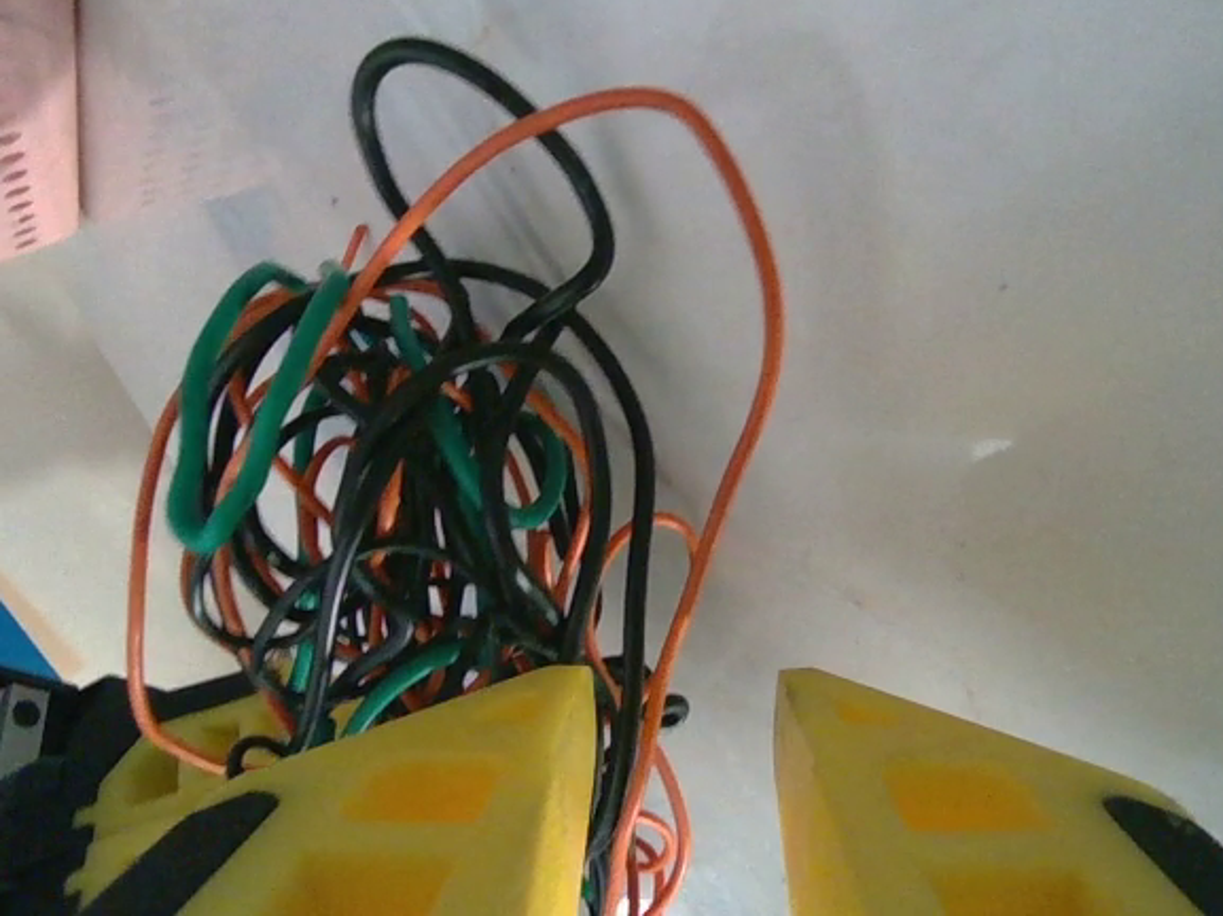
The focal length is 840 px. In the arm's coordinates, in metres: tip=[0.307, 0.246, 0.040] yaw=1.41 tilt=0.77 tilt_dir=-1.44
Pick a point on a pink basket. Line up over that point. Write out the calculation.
Pink basket: pixel (39, 147)
Where the gripper would land: (825, 571)
Offset right in the image ≈ -0.291 m
Offset up in the image ≈ -0.015 m (as if seen from straight overhead; perspective puts the point's pixel above the landing spot)
Image right, in the arm's axes = (cos(yaw), sin(yaw)) = (cos(1.41), sin(1.41)) = (0.160, 0.987)
Image up, in the arm's axes = (-sin(yaw), cos(yaw)) = (-0.987, 0.160)
Move = offset right × image right + offset up × image up = -0.291 × (0.160, 0.987) + (-0.015) × (-0.987, 0.160) = (-0.032, -0.290) m
New position = tip + move = (0.307, 0.246) + (-0.032, -0.290) = (0.275, -0.044) m
Distance to move = √((-0.032)² + (-0.290)²) = 0.292 m
Lined up before the move (within 0.02 m)? 0.292 ≥ 0.02, so no
